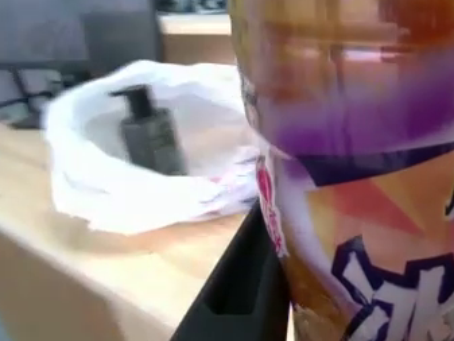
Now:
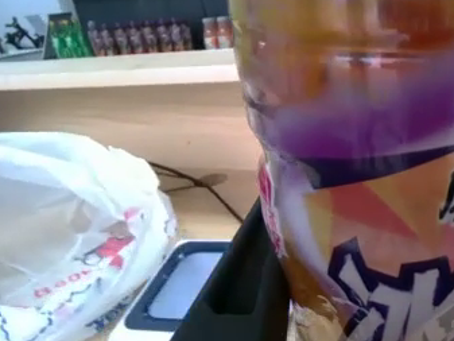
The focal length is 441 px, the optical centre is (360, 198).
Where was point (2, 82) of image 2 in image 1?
[204, 30]
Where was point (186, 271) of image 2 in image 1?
hidden
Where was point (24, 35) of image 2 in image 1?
out of view
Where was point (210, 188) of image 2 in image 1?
hidden
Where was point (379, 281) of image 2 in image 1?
on the gripper
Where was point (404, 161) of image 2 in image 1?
on the gripper
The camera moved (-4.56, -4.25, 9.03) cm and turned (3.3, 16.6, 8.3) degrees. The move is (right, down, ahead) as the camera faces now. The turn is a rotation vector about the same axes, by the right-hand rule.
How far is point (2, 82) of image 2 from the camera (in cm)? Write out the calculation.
In image 1: (204, 30)
Lens distortion: too large to triangulate
Estimated depth ~ 59.2 cm
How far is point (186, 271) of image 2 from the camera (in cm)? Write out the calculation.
In image 1: hidden, so can't triangulate
Estimated depth ~ 31.6 cm
